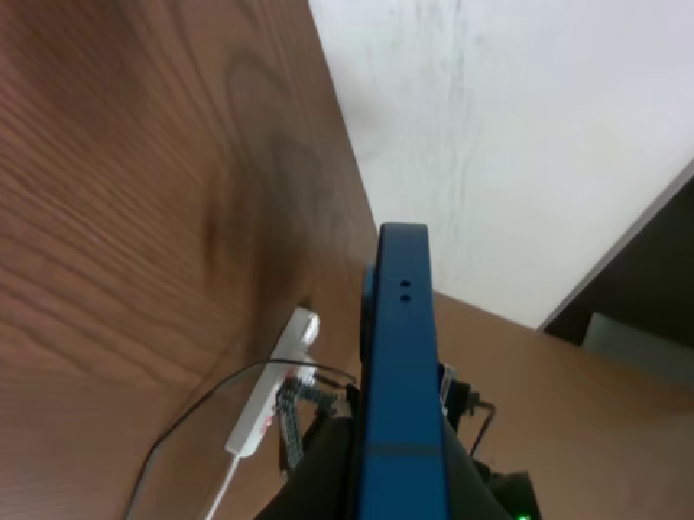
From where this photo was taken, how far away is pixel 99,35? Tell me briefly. From the lens, pixel 99,35 is about 263 mm away.
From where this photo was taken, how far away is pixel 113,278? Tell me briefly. From the lens, pixel 113,278 is about 339 mm away.
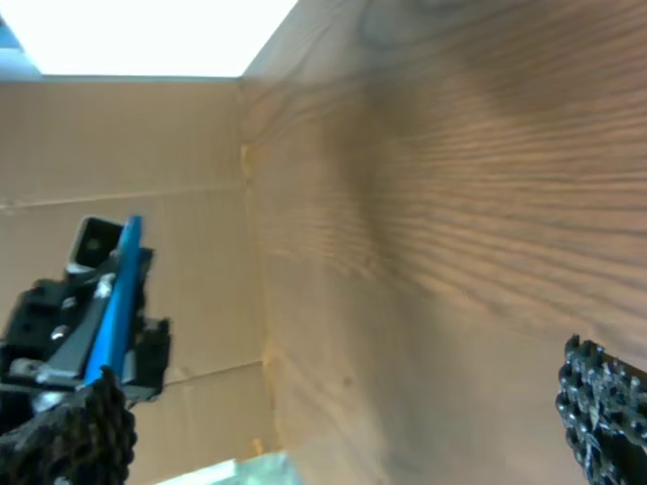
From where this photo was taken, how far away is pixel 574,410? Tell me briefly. From the lens, pixel 574,410 is about 80 mm away.
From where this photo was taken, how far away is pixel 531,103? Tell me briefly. From the lens, pixel 531,103 is about 256 mm away.
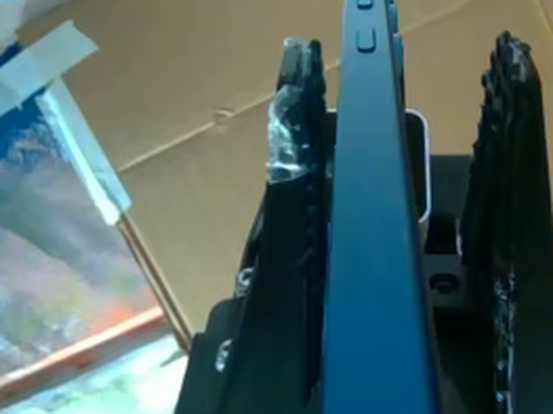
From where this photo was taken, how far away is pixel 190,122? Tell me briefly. From the lens, pixel 190,122 is about 865 mm away.
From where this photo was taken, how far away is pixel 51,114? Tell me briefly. From the lens, pixel 51,114 is about 879 mm away.
